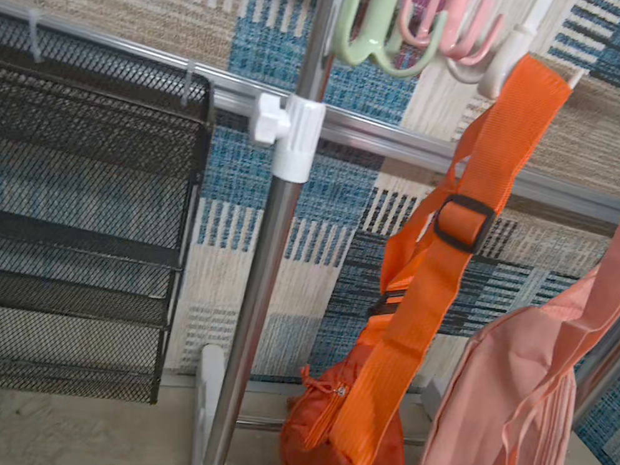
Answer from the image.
Prompt: Give me the range from the camera to pixel (233, 387). Give it in m.
Response: 0.35 m.

Prompt: Tell me the distance between the camera and pixel (36, 437). Give it in m.
Response: 0.43 m.

Prompt: What's the distance from my viewpoint to pixel (594, 301)? Give it in m.
Response: 0.37 m.

Prompt: distance between pixel (365, 174) and pixel (67, 407)? Give it in m.
Response: 0.45 m.

Prompt: How far is pixel (36, 437) from pixel (594, 301)? Give it in m.
Response: 0.57 m.

